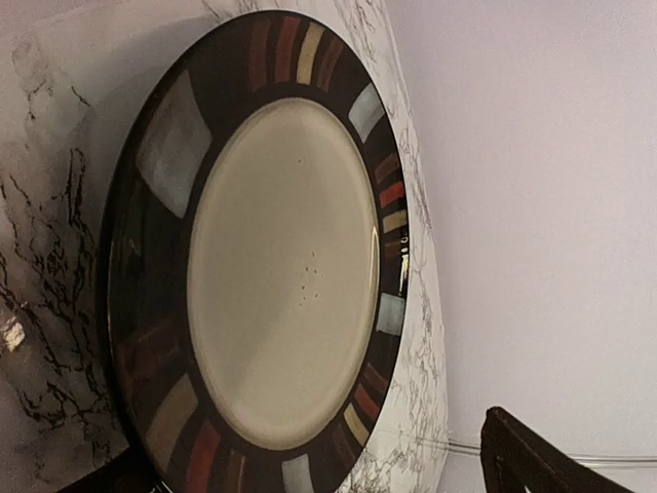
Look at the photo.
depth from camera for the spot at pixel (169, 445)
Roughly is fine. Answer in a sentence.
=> The z-distance from the camera to the spot at pixel (169, 445) is 76 mm.
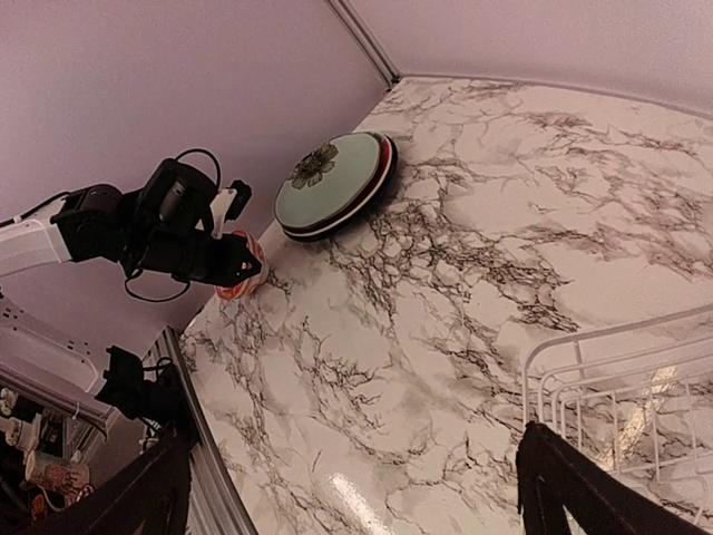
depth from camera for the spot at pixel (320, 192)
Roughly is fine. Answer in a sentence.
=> The z-distance from the camera to the spot at pixel (320, 192) is 597 mm.
